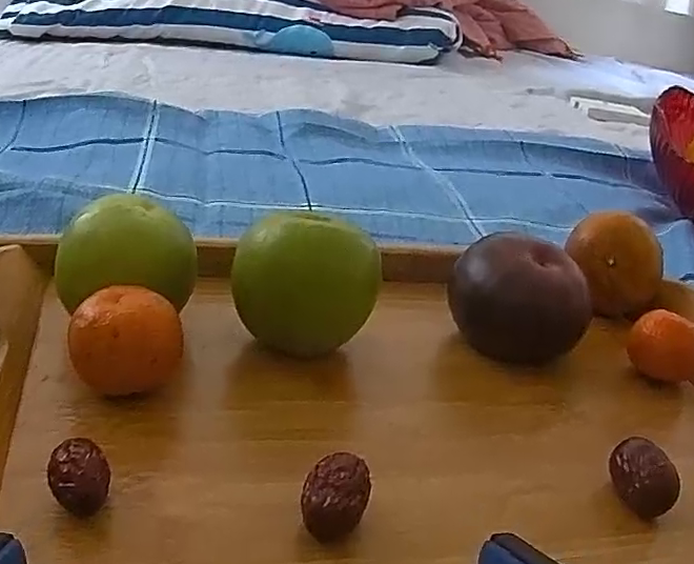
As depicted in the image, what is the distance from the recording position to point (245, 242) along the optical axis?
30.6 cm

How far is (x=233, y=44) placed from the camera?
3.693ft

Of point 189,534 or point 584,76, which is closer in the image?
point 189,534

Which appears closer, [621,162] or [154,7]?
[621,162]

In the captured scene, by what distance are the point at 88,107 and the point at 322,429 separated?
0.429 meters

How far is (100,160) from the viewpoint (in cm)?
51.1

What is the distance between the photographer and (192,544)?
21.4 cm

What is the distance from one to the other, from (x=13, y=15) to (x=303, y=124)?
71.2 cm

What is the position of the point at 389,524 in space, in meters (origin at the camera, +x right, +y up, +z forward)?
(0.014, -0.075, 0.236)

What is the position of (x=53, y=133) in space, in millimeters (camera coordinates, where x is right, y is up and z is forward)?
(-219, 116, 559)

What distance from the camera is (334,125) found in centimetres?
65.3

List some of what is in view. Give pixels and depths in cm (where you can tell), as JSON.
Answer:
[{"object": "red glass bowl", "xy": [674, 148]}, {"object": "dark purple fruit", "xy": [519, 297], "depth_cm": 32.6}]

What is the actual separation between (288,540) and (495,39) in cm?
144.8

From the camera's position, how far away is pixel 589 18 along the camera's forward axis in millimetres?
1754

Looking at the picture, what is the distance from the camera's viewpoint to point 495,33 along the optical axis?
152.2cm

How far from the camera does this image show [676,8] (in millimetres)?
1765

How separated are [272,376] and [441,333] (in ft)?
0.292

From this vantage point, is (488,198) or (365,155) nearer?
(488,198)
